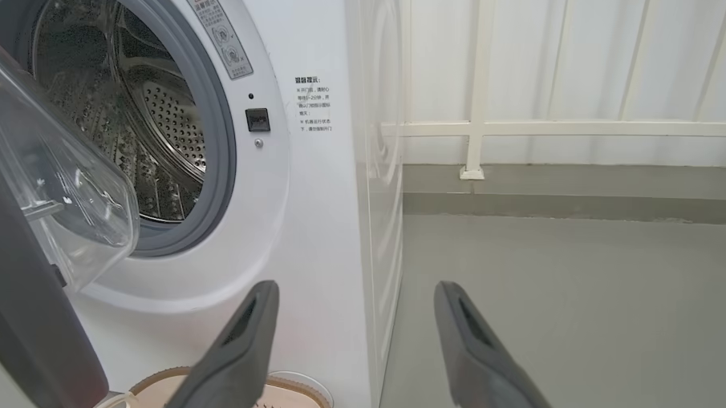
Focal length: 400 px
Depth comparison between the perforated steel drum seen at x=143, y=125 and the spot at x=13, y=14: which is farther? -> The perforated steel drum seen at x=143, y=125.
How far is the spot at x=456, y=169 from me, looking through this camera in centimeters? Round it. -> 127 cm.
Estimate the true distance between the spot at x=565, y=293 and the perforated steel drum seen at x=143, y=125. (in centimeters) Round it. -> 92 cm.
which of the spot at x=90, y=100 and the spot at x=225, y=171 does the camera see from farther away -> The spot at x=90, y=100.
